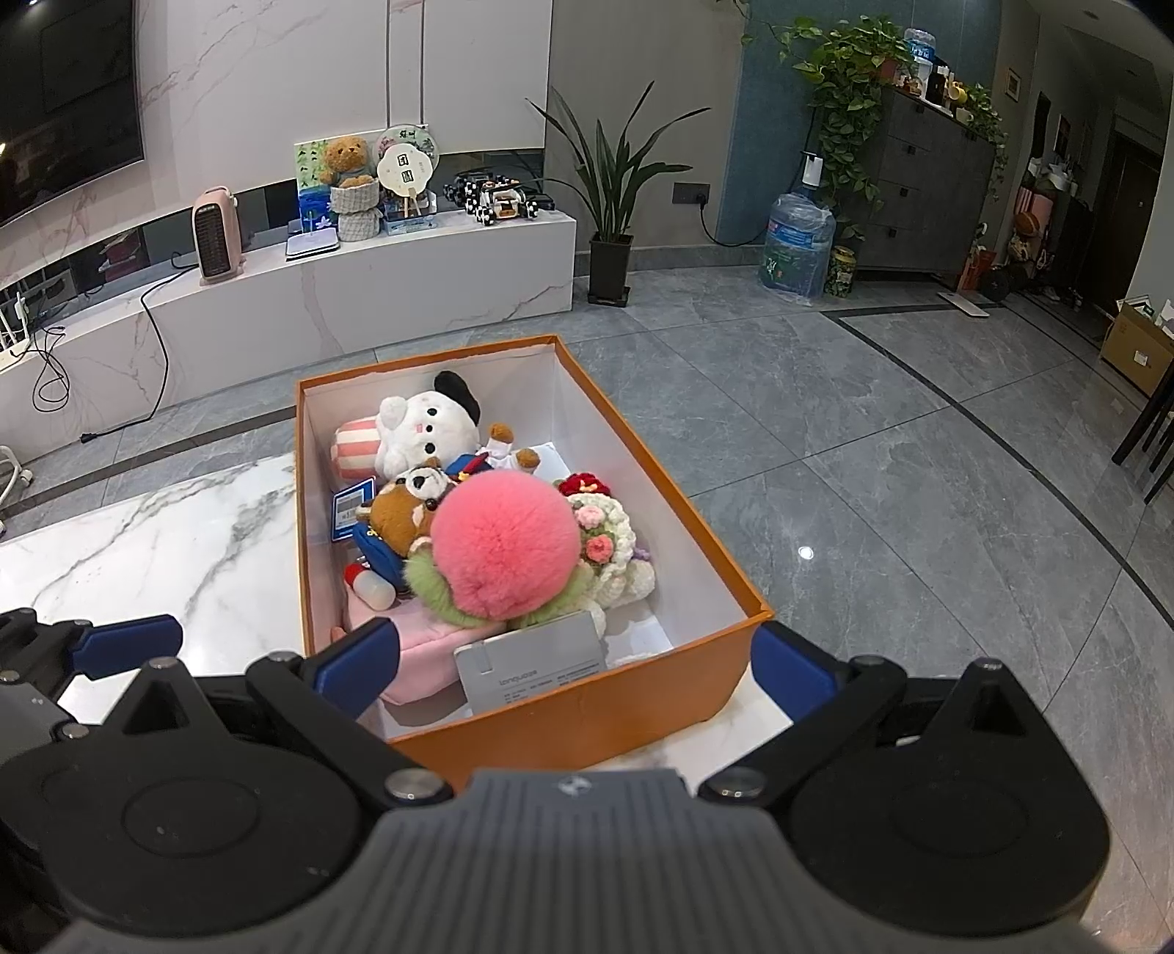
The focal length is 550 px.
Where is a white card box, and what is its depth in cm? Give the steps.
Pixel: (533, 672)
Edge pixels: (462, 684), (603, 637)
Size in the image = √((603 - 462)² + (684 - 637)²) = 149 px
Actual size ≈ 8.2 cm
Depth = focal length · actual size / size in the image = 550 · 8.2 / 149 = 30.3 cm
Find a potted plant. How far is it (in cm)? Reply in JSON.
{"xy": [613, 213], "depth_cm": 155.0}
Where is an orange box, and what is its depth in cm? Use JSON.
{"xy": [588, 698], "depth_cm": 22.9}
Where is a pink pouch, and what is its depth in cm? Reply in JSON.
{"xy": [419, 654], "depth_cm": 27.9}
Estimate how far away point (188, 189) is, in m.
1.069
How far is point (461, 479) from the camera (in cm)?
34.6
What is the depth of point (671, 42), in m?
1.381
